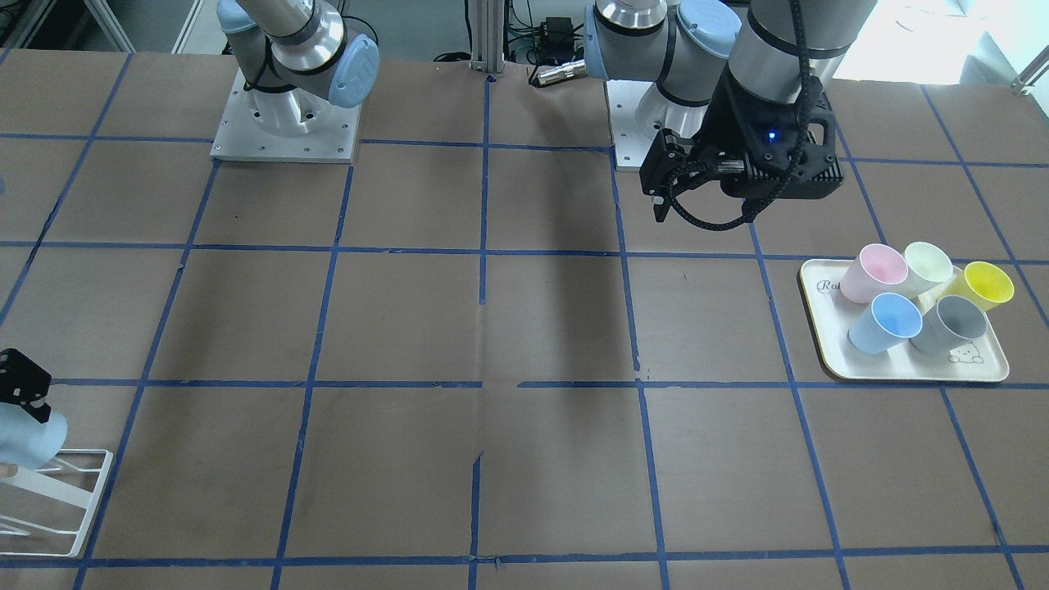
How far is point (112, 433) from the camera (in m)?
0.792
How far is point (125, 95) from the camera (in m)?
1.105
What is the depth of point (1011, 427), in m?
0.862
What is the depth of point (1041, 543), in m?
0.773
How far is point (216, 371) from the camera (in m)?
0.840
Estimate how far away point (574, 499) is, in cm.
77.6
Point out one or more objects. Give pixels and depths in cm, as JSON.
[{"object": "white plastic tray", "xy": [983, 357], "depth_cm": 90.9}, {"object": "yellow cup on tray", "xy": [981, 282], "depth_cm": 92.4}, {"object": "pale green cup on tray", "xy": [927, 266], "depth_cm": 93.8}, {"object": "grey cup on tray", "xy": [952, 320], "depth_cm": 88.8}, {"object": "pink cup on tray", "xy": [878, 266], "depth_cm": 93.7}, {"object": "blue cup on tray", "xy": [891, 319], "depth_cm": 89.5}]
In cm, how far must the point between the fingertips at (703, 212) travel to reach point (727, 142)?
12.5
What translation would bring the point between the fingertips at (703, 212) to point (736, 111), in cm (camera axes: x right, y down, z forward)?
-2.0, -5.5, -14.5
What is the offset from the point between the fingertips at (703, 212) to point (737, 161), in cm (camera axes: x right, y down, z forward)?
-2.8, -1.1, -16.9
